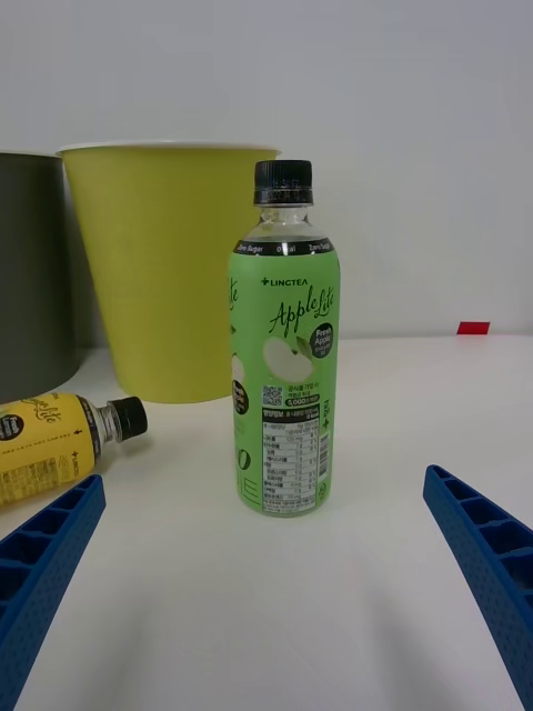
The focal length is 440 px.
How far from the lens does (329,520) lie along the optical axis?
0.890 feet

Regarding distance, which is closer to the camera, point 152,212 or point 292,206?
point 292,206

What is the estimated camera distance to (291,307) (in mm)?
222

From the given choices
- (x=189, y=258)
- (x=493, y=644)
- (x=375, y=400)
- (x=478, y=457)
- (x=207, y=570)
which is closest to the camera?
(x=493, y=644)

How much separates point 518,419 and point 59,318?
0.459 m

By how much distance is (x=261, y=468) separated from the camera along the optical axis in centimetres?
26.1

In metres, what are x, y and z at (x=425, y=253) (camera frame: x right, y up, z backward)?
(0.210, 0.134, -0.567)

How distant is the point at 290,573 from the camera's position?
234 millimetres

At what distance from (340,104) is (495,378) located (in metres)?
0.351

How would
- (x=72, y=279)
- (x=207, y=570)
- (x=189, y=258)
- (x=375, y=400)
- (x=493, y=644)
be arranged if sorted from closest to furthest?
(x=493, y=644) → (x=207, y=570) → (x=189, y=258) → (x=375, y=400) → (x=72, y=279)

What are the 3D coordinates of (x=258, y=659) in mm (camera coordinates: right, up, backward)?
(-3, -134, -191)

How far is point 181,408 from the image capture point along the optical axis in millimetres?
415

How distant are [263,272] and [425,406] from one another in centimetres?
26.4

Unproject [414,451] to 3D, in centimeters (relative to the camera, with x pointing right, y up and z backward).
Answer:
(11.8, -7.5, -34.1)

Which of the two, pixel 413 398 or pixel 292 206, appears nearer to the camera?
pixel 292 206

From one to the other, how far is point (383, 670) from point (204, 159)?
13.36 inches

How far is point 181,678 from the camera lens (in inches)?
7.22

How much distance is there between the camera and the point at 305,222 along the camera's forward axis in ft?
0.759

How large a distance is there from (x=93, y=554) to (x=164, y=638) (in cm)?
7.2

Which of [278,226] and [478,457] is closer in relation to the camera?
[278,226]

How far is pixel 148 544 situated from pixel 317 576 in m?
0.099

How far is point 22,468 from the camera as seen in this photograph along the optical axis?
268mm

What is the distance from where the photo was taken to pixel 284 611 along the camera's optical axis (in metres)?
0.212
